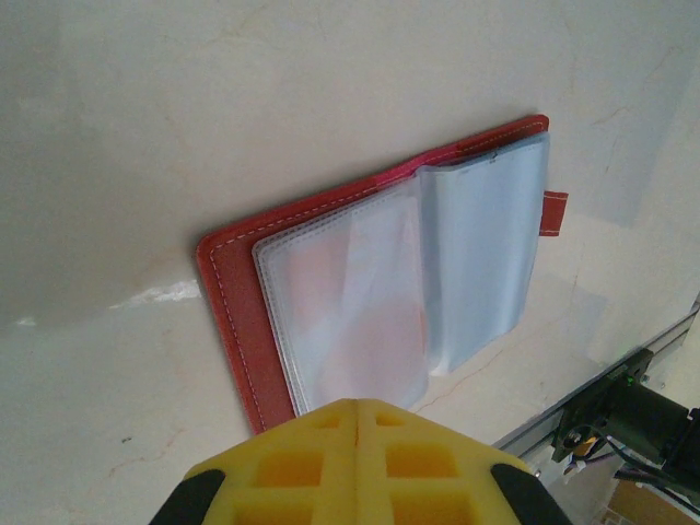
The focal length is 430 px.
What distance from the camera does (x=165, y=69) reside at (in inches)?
3.66

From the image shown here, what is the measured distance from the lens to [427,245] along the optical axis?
0.521ft

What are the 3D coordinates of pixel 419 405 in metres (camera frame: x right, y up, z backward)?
(0.035, -0.072, -0.216)

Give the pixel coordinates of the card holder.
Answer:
[235,317]

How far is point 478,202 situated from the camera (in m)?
0.16

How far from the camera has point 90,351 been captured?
105 mm

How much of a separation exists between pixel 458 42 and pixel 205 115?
91 millimetres

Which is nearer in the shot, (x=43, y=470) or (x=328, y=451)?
(x=328, y=451)

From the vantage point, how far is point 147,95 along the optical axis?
0.09 m

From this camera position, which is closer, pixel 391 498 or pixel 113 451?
pixel 391 498

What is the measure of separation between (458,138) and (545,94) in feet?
0.19

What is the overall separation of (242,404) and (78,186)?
0.08 meters

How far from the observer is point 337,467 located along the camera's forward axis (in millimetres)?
64

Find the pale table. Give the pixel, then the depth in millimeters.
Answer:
[219, 108], 103 millimeters

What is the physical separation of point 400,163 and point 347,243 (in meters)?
0.04

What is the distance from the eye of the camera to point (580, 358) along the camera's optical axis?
0.36m

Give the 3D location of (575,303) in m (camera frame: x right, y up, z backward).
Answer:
(0.159, -0.029, -0.302)

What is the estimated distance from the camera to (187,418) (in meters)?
0.13

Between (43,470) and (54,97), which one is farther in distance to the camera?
(43,470)
